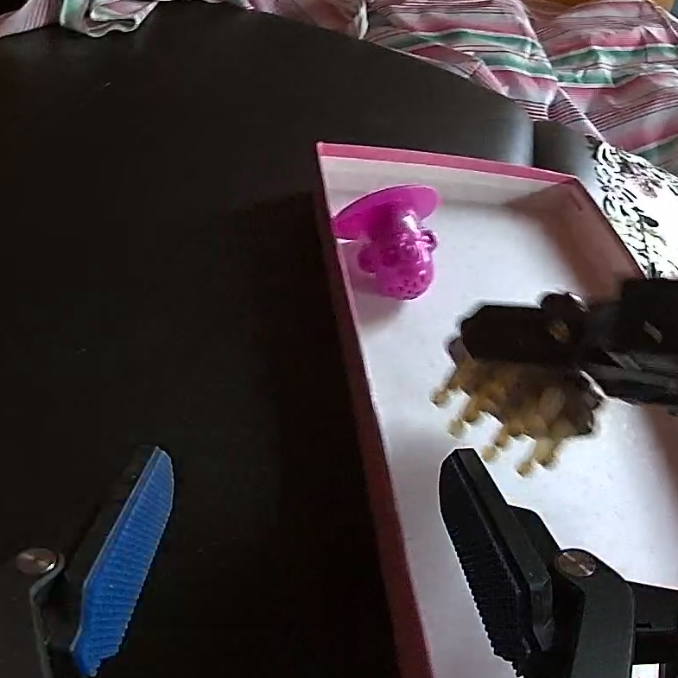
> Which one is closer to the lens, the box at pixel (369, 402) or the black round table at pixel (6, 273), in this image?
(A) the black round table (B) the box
(B) the box
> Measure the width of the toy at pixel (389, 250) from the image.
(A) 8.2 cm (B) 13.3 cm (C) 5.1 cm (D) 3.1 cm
(C) 5.1 cm
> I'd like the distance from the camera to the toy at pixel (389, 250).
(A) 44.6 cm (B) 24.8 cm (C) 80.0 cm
(B) 24.8 cm
